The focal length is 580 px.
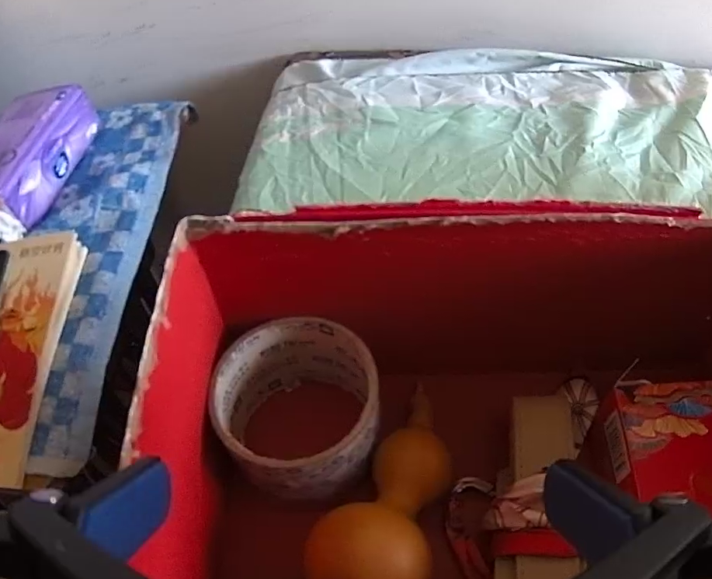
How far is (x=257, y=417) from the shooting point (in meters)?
0.32

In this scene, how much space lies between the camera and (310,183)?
45.3 centimetres

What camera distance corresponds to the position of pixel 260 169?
1.535 ft

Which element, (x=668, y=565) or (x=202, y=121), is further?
(x=202, y=121)

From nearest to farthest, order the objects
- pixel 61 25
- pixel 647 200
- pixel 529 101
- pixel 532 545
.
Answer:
pixel 532 545, pixel 647 200, pixel 529 101, pixel 61 25

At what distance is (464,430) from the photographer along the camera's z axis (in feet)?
1.01

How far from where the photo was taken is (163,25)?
0.58m

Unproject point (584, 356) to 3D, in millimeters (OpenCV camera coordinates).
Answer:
(131, 37, 313)

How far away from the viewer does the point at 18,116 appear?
482 mm

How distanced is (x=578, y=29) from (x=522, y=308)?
43.0 cm

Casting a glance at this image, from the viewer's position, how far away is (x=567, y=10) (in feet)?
1.77

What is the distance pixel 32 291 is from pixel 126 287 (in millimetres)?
77

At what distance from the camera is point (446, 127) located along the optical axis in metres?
0.49

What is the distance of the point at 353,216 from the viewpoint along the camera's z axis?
24.2 cm

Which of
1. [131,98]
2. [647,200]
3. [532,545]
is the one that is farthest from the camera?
[131,98]

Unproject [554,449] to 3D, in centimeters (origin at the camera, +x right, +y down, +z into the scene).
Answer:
(9.4, 7.5, 25.7)

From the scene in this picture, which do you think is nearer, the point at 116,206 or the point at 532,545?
the point at 532,545

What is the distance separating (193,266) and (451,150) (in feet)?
0.94

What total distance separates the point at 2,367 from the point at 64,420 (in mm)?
70

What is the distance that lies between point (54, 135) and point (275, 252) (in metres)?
0.35

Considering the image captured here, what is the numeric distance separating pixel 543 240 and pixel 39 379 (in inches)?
12.84

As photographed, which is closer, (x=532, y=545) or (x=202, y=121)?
(x=532, y=545)

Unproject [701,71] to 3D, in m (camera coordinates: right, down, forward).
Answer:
(0.374, -0.243, 0.520)
